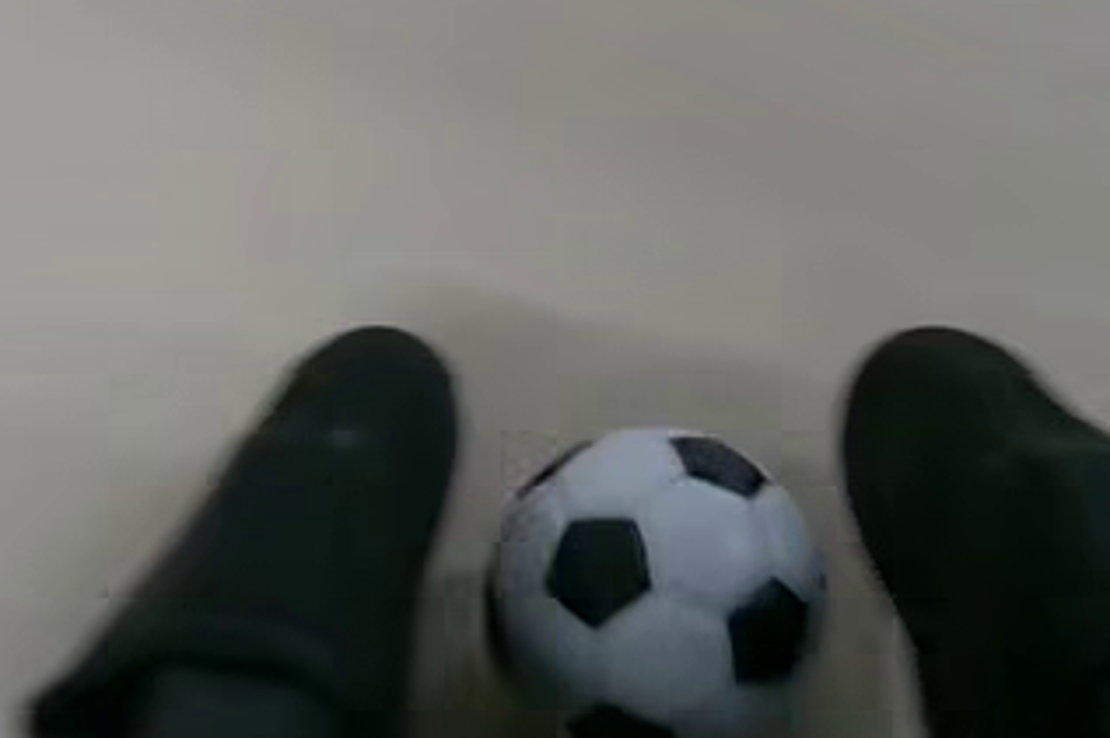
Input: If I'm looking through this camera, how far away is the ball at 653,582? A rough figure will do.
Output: Roughly 9 cm.
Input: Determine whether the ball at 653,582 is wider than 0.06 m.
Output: no
